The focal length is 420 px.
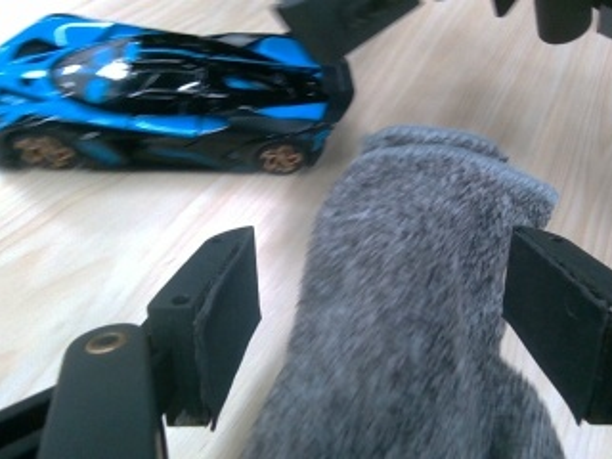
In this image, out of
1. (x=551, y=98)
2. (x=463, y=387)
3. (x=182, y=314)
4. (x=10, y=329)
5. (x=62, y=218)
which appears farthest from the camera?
(x=551, y=98)

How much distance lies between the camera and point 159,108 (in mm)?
166

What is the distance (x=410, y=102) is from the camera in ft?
0.76

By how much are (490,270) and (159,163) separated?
0.458ft

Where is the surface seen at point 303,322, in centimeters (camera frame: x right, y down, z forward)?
(-0.1, 3.3, 14.7)

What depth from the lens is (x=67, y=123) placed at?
0.16 meters

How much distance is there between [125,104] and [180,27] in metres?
0.09

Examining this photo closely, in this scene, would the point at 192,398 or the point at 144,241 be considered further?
the point at 144,241

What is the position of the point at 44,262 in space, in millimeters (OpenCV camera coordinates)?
(-93, 12, 157)

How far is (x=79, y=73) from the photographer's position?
0.564 feet

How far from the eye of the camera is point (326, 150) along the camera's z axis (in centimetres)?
20.3

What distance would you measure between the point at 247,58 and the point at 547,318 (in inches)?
6.18

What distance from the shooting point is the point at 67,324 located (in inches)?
5.79

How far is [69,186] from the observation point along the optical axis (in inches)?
6.83

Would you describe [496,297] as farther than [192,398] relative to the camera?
Yes

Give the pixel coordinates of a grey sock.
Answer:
(415,316)

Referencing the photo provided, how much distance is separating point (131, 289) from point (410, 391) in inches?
4.08

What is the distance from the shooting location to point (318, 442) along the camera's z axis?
107mm
